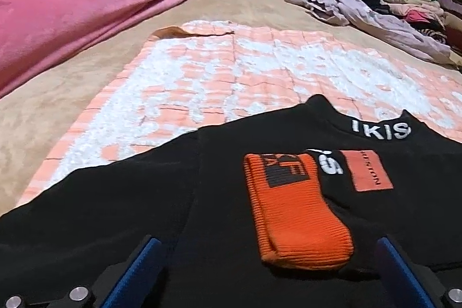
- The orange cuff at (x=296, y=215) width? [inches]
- 2.0in
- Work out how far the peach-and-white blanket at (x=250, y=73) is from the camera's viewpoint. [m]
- 0.342m
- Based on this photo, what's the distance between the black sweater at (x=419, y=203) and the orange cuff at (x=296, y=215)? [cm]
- 12.1cm
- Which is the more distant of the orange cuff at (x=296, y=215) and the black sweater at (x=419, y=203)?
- The black sweater
